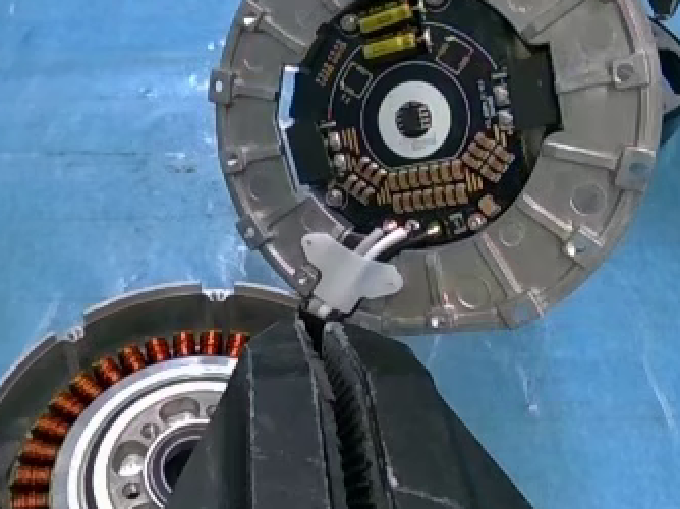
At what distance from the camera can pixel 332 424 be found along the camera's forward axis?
7.9 centimetres

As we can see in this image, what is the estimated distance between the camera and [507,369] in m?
0.224

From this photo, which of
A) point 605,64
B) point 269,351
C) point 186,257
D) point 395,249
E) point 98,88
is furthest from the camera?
point 98,88

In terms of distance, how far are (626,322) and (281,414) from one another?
0.608 feet

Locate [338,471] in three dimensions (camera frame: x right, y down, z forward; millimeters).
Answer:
(0, 20, 73)

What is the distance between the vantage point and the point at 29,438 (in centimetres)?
16.7

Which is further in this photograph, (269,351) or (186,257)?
(186,257)

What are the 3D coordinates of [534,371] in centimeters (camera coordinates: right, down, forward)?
(5.1, 3.2, 22.5)

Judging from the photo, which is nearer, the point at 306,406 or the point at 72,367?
the point at 306,406

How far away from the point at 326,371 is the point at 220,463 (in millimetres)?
21

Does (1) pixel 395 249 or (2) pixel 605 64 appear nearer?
(2) pixel 605 64

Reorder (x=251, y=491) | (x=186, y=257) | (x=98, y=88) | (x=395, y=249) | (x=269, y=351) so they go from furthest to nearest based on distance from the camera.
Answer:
(x=98, y=88)
(x=186, y=257)
(x=395, y=249)
(x=269, y=351)
(x=251, y=491)

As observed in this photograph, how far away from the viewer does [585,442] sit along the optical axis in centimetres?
21.0

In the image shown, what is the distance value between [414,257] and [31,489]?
93 millimetres

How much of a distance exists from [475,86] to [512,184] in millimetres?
21

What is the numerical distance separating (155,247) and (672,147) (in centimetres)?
18.6

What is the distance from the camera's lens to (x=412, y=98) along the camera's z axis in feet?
0.560

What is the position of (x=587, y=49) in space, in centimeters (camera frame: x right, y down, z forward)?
(4.4, -3.7, 15.2)

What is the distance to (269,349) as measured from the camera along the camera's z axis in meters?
0.087

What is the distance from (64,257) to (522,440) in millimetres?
144

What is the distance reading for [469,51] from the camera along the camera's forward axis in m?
0.165

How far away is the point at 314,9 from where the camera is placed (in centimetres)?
17.2

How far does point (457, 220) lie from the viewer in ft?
0.565
